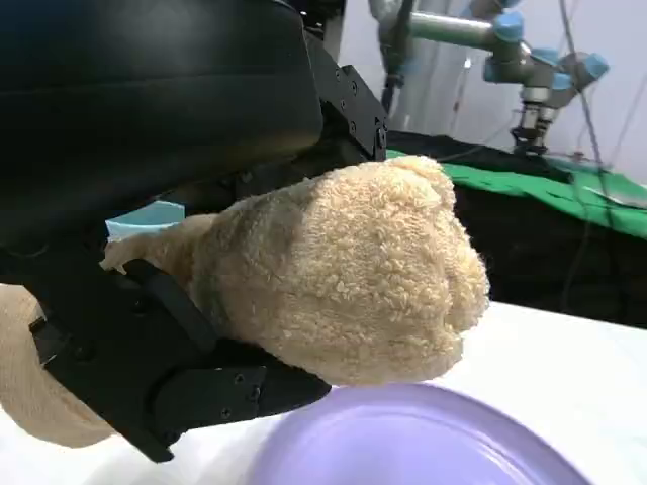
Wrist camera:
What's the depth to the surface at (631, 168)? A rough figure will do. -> 5 ft, roughly.
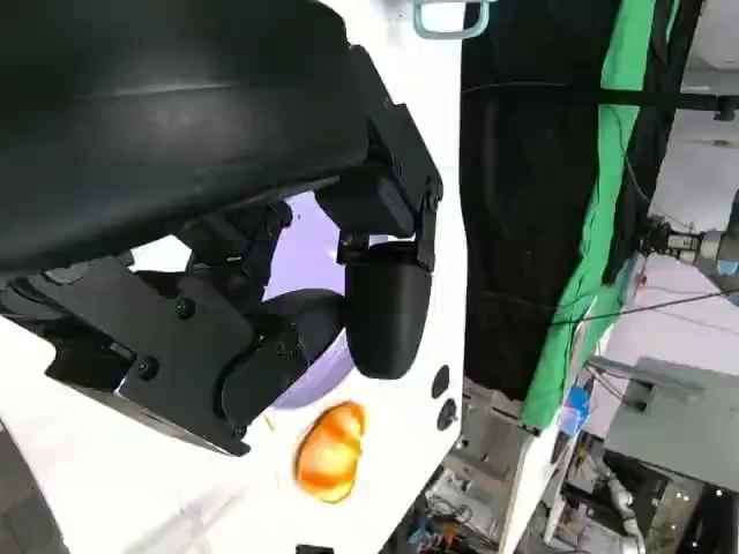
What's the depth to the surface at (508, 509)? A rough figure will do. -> 4 ft, roughly.
